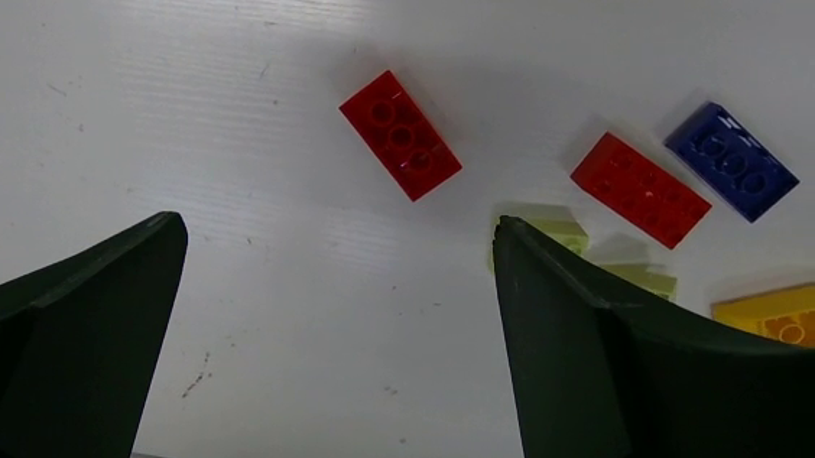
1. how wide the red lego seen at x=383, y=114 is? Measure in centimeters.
3.1
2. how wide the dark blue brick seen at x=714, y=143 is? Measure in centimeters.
3.1
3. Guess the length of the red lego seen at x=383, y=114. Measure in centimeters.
6.2
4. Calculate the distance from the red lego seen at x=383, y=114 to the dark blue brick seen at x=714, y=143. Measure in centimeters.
17.4
